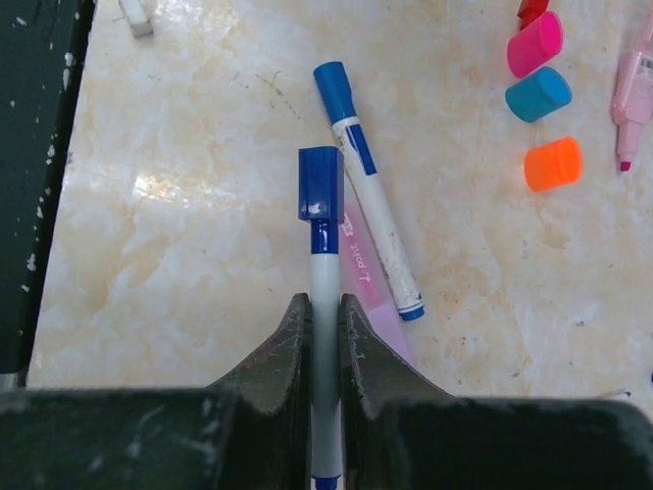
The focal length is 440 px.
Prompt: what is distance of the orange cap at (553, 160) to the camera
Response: ~9.9in

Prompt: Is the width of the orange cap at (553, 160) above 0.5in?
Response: Yes

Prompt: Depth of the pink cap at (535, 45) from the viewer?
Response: ~9.9in

